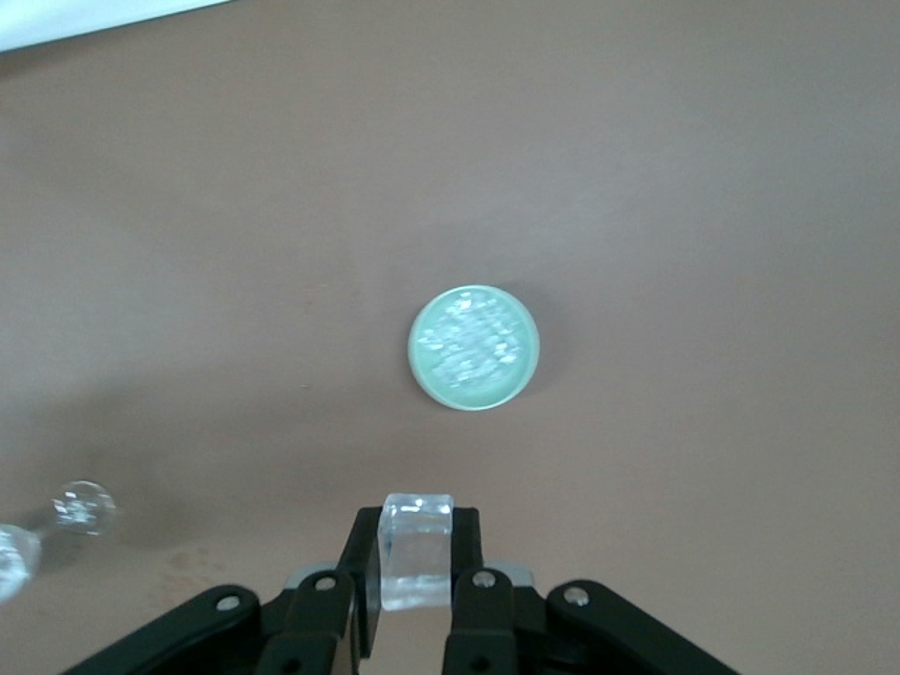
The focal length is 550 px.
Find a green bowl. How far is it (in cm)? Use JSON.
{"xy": [473, 336], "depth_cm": 60.5}
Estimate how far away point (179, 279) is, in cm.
63.6
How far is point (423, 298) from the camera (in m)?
0.63
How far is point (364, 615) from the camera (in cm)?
12.6
